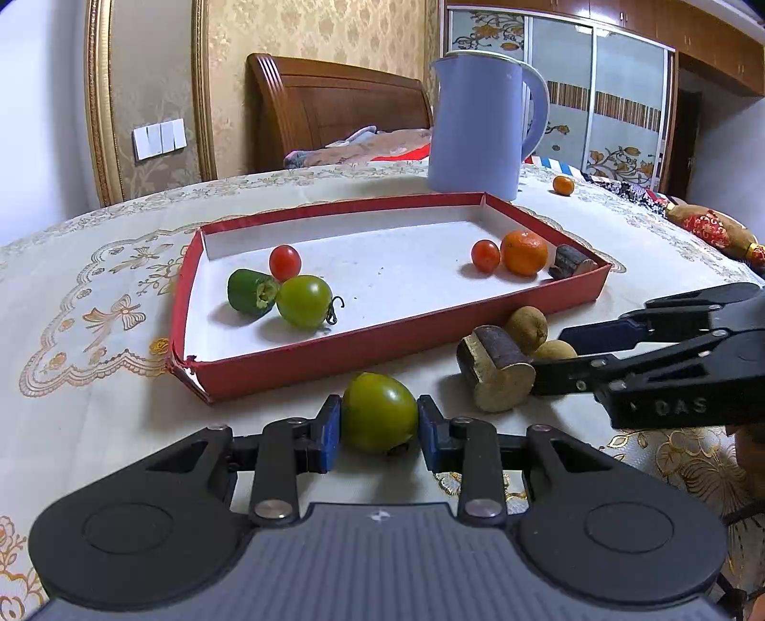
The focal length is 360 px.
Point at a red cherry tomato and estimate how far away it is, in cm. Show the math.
Pixel: (285, 263)
Edge pixels: (270, 269), (299, 255)
Apparent size = √((299 − 270)² + (269 − 255)²) = 32 px
Physical size ≈ 2.4 cm
Depth = focal length × physical size / apparent size = 360 × 2.4 / 32 = 27.0 cm
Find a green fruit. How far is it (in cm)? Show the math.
Pixel: (378, 406)
Edge pixels: (379, 374), (379, 452)
Apparent size = 452 − 374 = 78 px
Physical size ≈ 3.2 cm
Depth = focal length × physical size / apparent size = 360 × 3.2 / 78 = 14.8 cm
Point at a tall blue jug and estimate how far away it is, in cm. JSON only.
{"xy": [479, 147], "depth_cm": 46.1}
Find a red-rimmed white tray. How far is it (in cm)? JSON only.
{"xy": [397, 257], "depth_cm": 31.3}
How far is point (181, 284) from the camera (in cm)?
21.2
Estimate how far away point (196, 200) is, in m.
0.492
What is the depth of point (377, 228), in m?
0.360
